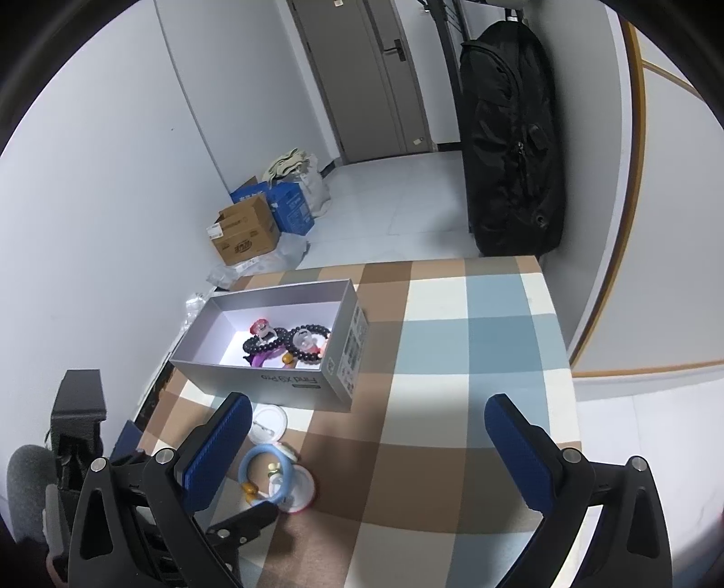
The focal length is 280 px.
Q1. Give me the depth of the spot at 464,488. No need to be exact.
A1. 15 cm.

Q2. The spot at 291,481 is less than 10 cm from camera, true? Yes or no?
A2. No.

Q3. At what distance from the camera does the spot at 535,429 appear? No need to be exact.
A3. 7 cm.

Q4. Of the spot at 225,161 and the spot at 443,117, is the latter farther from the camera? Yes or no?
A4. Yes.

